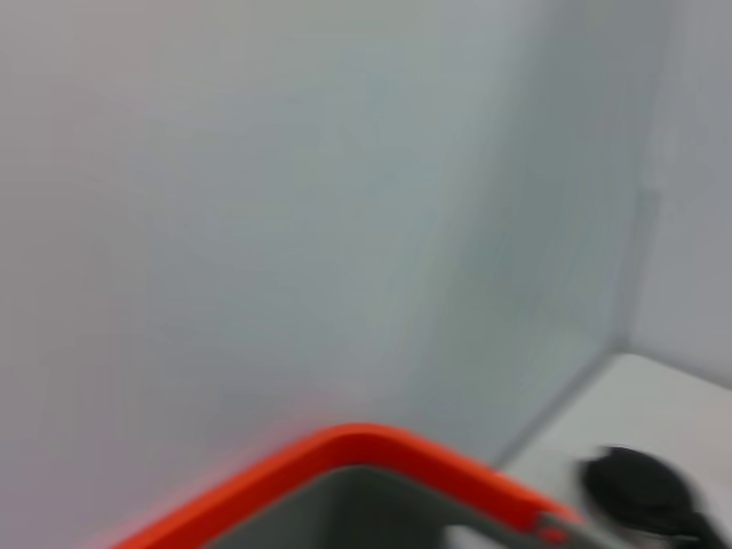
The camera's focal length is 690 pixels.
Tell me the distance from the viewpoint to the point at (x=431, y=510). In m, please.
Approximately 0.386 metres.
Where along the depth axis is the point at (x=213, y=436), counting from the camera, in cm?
It's roughly 34.1 centimetres from the lens.
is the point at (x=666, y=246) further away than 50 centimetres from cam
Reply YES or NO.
YES.
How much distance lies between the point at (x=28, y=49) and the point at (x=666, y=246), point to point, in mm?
About 727 millimetres apart.
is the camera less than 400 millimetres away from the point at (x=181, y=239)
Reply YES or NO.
YES.
